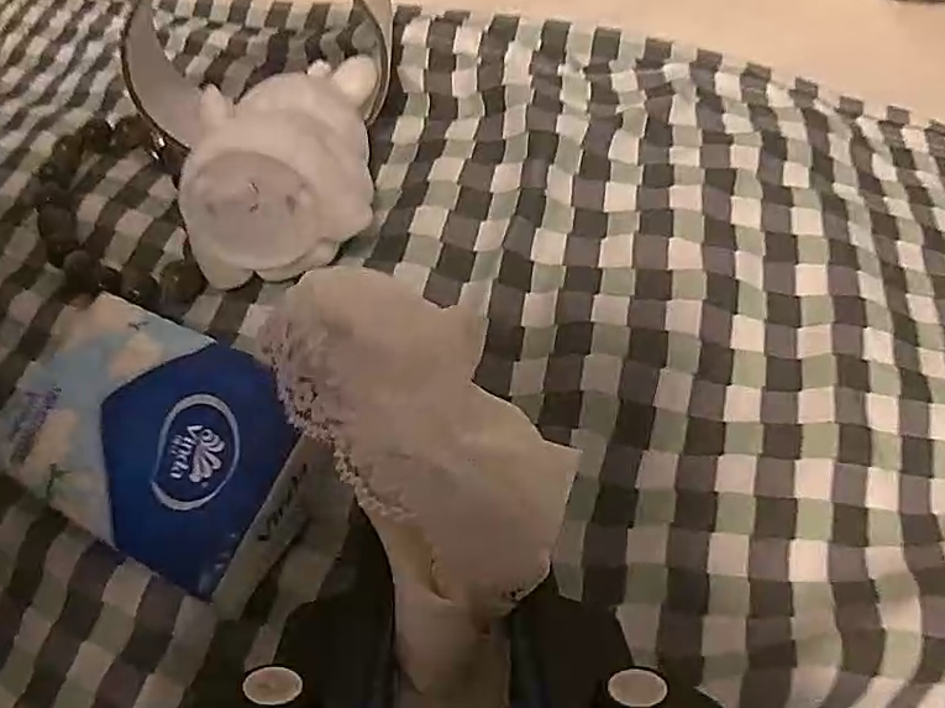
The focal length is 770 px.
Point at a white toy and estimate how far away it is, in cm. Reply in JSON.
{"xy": [277, 169], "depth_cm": 17.8}
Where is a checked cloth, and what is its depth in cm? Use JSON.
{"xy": [854, 370], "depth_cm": 17.7}
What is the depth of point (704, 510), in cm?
16.3
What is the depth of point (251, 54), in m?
0.272
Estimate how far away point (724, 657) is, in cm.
13.8
